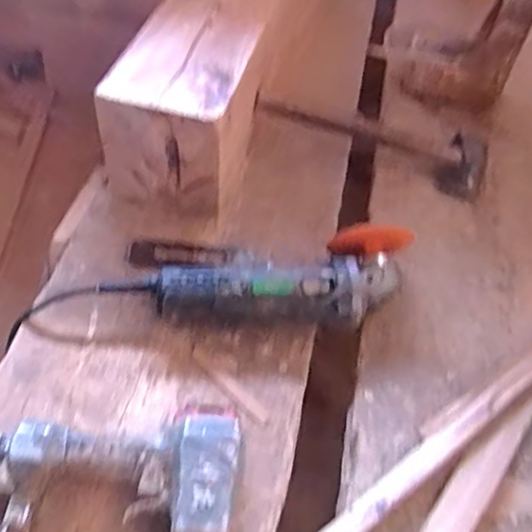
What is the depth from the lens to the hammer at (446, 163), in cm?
78.6
